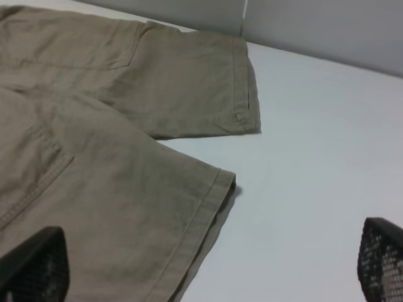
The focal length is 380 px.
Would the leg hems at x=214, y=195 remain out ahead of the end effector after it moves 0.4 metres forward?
No

